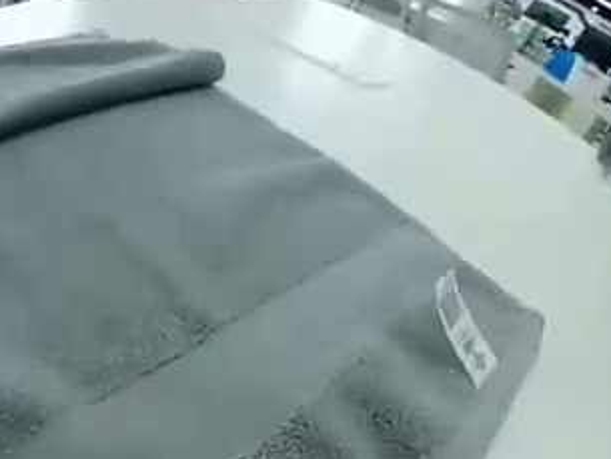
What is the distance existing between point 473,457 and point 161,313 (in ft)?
0.418

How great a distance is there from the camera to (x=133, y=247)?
0.174 meters

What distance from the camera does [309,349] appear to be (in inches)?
6.02

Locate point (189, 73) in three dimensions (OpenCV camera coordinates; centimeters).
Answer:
(-9.7, -12.9, 31.9)

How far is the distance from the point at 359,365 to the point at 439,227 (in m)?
0.130

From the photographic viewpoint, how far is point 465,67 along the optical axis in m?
0.913

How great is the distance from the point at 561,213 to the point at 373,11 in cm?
284.5

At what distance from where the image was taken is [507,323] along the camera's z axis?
0.192 metres

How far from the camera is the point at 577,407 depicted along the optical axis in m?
0.159

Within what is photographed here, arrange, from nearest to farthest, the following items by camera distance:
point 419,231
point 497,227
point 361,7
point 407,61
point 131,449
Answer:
point 131,449
point 419,231
point 497,227
point 407,61
point 361,7

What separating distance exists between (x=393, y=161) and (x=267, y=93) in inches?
5.20

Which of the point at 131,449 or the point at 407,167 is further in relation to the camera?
the point at 407,167

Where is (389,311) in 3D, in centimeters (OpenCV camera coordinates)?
(3.6, 3.6, 17.8)

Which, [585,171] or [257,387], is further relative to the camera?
[585,171]

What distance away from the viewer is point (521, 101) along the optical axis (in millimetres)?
846

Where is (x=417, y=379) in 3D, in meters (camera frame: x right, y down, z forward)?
(0.043, 0.058, 0.152)

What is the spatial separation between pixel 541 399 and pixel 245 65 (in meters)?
0.401

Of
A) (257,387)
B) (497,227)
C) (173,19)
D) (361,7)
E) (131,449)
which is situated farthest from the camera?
(361,7)

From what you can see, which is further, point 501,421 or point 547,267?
point 547,267

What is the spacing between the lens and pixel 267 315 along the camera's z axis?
0.162 m

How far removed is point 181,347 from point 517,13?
5793 millimetres

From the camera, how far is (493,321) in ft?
0.623

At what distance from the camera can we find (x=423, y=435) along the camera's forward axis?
13.2cm
